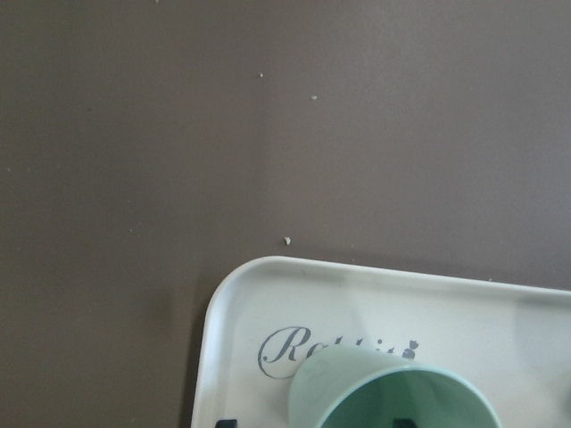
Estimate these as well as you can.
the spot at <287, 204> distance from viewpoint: 22.6 centimetres
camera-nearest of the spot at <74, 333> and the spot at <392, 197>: the spot at <74, 333>
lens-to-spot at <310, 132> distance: 23.1 centimetres
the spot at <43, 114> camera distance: 21.0 centimetres
